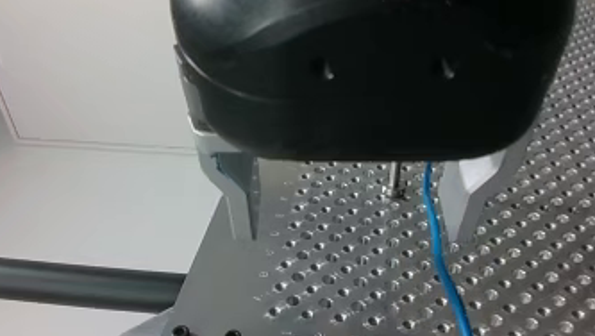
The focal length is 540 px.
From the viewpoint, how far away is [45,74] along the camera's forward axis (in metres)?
1.589

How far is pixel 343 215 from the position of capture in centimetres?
40.0

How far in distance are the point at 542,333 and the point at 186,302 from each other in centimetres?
21.3

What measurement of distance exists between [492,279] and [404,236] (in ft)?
0.215

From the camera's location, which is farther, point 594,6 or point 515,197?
point 594,6

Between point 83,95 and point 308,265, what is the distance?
142.7 centimetres

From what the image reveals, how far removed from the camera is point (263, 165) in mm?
456

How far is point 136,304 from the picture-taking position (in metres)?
0.385

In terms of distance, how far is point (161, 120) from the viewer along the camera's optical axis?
5.350 ft

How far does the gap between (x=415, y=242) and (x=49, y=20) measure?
1406 mm

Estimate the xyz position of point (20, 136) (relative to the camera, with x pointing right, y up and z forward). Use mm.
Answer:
(-869, 97, 1743)

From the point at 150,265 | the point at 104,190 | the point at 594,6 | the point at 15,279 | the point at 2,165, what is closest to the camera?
the point at 15,279

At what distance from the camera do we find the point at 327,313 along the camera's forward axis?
0.325m

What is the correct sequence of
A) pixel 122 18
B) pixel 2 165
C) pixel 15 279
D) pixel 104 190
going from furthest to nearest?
pixel 2 165
pixel 104 190
pixel 122 18
pixel 15 279

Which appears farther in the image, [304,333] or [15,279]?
[15,279]

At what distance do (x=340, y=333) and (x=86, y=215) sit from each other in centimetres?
130.5

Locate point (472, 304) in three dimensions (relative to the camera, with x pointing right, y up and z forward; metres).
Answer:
(0.108, -0.085, 0.331)

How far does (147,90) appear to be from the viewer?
1570mm

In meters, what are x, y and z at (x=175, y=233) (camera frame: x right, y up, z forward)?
(-0.316, -0.170, 1.414)

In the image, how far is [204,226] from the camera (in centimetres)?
143.5

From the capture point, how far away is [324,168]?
1.473 feet

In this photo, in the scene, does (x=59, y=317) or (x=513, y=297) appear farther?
(x=59, y=317)

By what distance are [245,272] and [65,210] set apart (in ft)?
4.230
